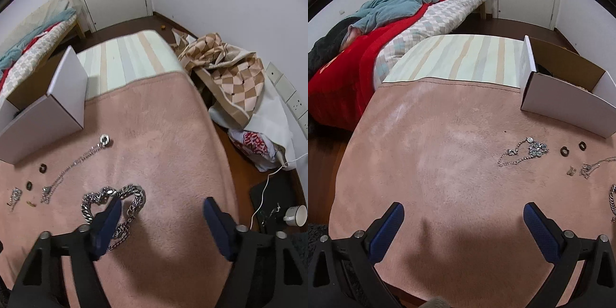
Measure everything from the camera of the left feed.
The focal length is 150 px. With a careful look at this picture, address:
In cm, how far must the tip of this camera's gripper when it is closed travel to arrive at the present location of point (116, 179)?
5.0

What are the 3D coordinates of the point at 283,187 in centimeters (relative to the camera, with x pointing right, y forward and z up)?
(58.9, 45.8, -14.8)

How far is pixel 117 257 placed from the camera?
111 millimetres

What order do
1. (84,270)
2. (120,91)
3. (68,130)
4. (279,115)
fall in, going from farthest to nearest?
(279,115), (120,91), (68,130), (84,270)

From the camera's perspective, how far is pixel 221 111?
547mm

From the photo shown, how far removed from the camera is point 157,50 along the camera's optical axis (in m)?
0.210

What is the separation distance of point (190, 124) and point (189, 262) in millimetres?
139

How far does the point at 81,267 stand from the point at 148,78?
0.693 ft

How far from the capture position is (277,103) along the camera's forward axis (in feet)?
1.385

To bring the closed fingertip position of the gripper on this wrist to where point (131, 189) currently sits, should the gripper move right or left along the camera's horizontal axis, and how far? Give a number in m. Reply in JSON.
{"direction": "left", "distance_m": 0.030}

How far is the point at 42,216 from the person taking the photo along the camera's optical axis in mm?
134

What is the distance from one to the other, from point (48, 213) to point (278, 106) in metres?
0.754

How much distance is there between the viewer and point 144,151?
14.7 cm

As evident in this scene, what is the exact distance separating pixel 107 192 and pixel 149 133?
2.93 inches

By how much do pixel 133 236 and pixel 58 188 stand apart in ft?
0.348

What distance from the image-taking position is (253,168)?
0.531m

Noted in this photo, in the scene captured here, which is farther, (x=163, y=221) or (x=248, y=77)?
(x=248, y=77)

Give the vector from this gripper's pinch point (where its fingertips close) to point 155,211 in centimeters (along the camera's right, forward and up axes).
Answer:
(-0.7, -0.3, -0.9)

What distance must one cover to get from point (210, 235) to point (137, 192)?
0.079 meters

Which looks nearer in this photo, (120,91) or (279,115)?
(120,91)

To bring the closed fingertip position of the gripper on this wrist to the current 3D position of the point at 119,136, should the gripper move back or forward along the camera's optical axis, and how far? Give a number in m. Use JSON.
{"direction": "forward", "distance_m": 0.030}

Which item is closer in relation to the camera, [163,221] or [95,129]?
[163,221]

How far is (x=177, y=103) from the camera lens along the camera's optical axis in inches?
6.44

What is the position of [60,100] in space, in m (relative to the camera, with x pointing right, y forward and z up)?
(-0.097, 0.120, 0.055)

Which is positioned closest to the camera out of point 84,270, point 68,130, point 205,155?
point 84,270

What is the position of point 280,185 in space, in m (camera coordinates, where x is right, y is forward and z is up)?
(0.568, 0.464, -0.137)

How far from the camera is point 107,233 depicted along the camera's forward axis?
78 millimetres
